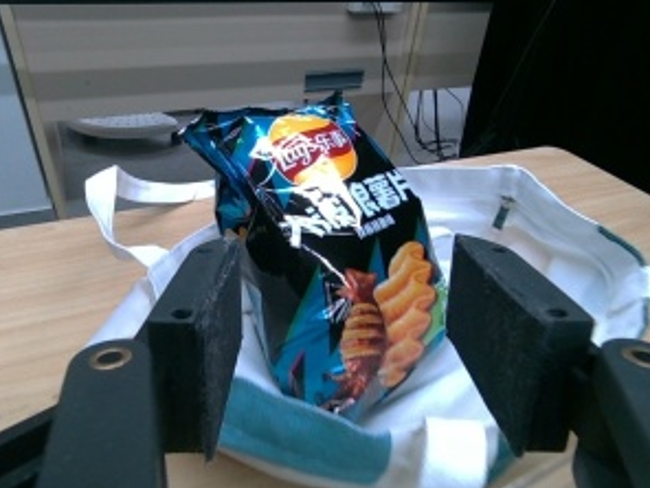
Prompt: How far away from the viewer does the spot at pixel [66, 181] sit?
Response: The spot at pixel [66, 181] lies at roughly 157.6 centimetres from the camera.

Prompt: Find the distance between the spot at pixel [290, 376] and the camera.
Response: The spot at pixel [290, 376] sits 25.3 centimetres from the camera.

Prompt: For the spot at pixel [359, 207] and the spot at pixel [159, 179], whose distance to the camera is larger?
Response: Of the two, the spot at pixel [359, 207] and the spot at pixel [159, 179], the farther is the spot at pixel [159, 179].

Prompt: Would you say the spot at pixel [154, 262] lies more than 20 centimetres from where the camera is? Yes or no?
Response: yes

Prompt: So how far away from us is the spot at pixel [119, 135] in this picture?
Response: The estimated depth of the spot at pixel [119, 135] from the camera is 176.8 centimetres.

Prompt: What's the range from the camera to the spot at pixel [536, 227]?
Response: The spot at pixel [536, 227] appears at a camera distance of 36.2 centimetres.

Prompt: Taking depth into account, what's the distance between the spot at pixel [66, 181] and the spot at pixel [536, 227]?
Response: The Euclidean distance from the spot at pixel [66, 181] to the spot at pixel [536, 227] measures 161.1 centimetres.

